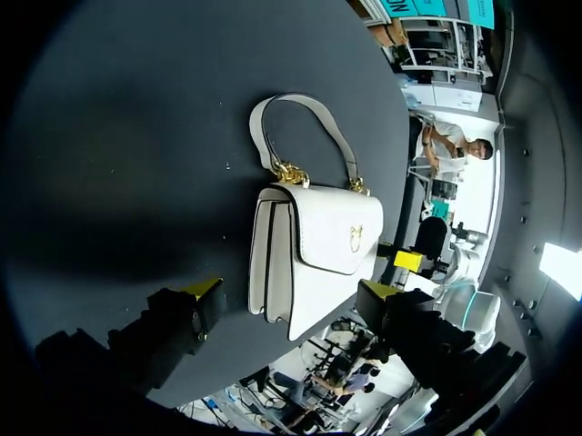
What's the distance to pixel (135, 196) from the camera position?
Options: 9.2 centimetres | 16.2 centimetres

9.2 centimetres

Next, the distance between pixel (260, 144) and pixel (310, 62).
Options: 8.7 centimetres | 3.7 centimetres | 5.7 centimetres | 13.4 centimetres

13.4 centimetres

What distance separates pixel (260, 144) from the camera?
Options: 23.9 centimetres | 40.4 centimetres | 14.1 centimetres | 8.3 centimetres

14.1 centimetres

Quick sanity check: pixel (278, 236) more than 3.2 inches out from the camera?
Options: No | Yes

Yes

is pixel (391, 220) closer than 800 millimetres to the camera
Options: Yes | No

Yes

